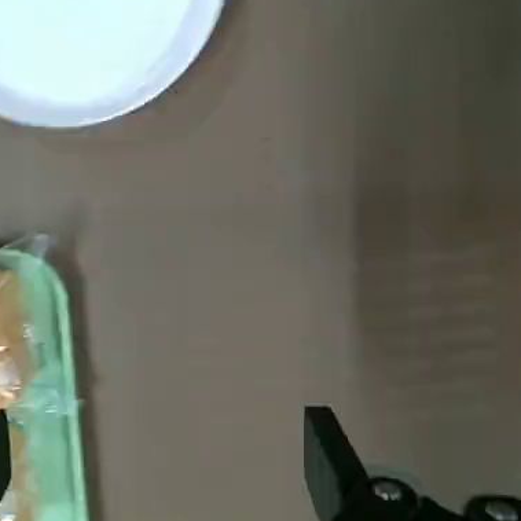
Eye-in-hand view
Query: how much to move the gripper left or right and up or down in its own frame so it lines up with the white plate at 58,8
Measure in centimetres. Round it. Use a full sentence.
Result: In gripper coordinates, pointing the fingers straight at the white plate at 58,8 calls for a shift of 7 cm to the left and 16 cm up.
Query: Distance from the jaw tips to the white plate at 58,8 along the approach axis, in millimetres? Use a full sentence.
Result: To be level with the white plate at 58,8, the gripper must still advance 167 mm.
